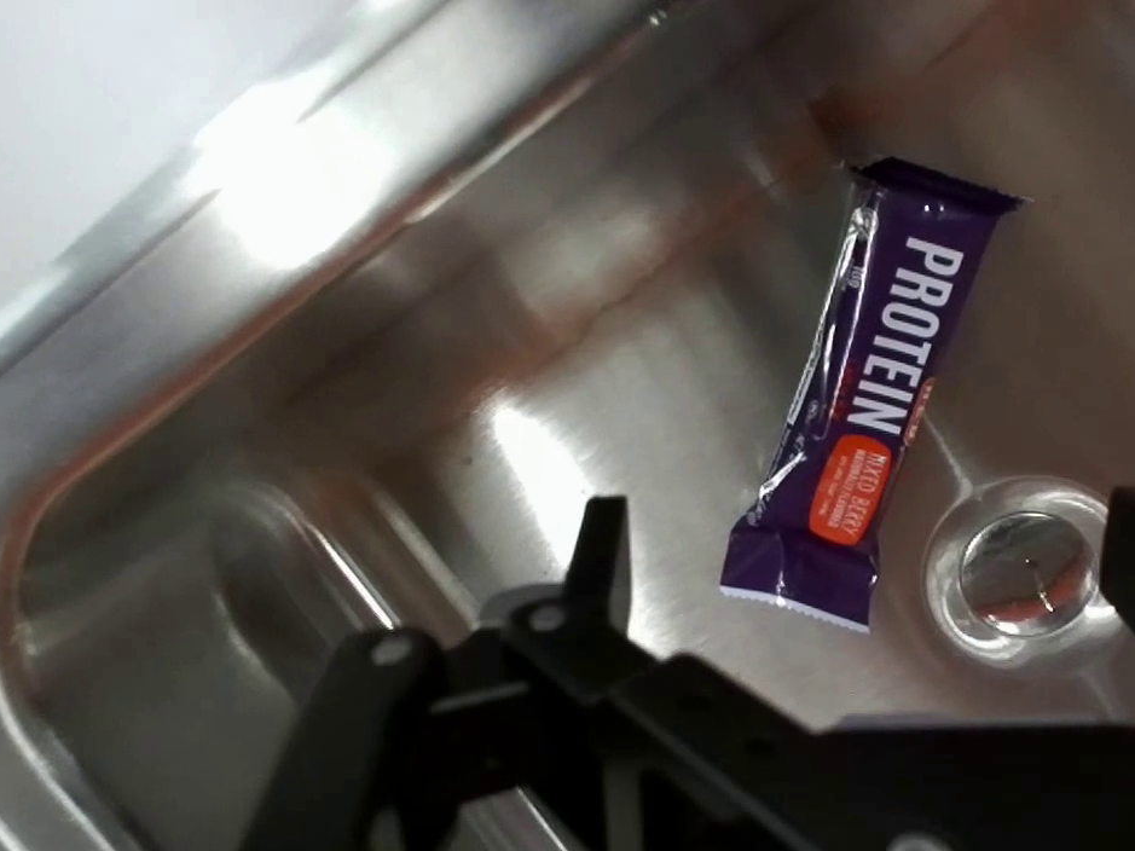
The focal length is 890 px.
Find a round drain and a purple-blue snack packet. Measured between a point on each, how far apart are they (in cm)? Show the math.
Round drain: pixel (1028, 575), depth ~ 28.5 cm
Purple-blue snack packet: pixel (803, 560), depth ~ 27.5 cm
Offset in the image plane ~ 7.4 cm
Depth offset = 28.5 - 27.5 = 1.0 cm
Straight-line distance = sqrt(offset in the image plane**2 + depth offset**2) = sqrt(7.4**2 + 1.0**2) = 7.5 cm
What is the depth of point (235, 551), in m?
0.26
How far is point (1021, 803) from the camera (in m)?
0.09
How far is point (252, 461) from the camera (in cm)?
26.0
